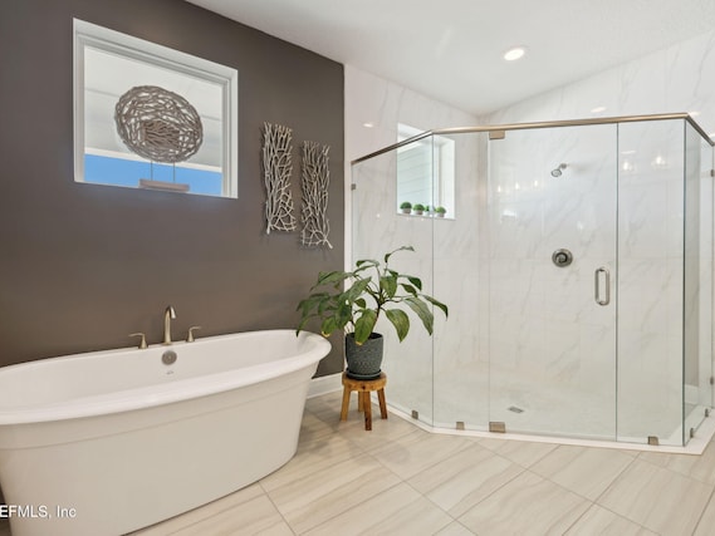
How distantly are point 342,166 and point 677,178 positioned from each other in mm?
2311

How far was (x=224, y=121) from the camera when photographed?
7.51ft

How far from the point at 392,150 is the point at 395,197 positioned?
0.37 meters

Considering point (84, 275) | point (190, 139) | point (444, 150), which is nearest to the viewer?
point (84, 275)

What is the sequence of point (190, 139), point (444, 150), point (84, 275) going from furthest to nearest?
point (444, 150) > point (190, 139) > point (84, 275)

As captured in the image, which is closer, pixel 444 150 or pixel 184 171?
pixel 184 171

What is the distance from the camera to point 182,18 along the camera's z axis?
202cm

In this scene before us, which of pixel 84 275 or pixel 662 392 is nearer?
pixel 84 275

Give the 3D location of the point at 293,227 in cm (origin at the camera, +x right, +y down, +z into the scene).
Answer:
(-48, -30, 244)

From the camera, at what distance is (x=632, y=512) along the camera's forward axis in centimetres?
144

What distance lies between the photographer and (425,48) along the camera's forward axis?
2.56 metres

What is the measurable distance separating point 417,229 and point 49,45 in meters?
2.45

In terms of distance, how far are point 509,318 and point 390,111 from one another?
210cm

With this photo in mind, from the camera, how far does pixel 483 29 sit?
2.36m

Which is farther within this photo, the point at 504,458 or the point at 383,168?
the point at 383,168

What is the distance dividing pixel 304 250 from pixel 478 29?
1976mm

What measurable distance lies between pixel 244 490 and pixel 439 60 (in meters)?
3.21

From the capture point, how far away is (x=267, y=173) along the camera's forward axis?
7.55 ft

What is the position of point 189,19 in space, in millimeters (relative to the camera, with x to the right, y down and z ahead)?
(-1067, -1570, 2039)

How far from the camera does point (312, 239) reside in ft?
8.39

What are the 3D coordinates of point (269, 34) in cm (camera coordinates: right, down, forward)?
(-64, -168, 236)

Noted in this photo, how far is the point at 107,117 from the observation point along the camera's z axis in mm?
1907

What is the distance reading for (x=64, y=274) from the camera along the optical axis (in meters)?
1.66
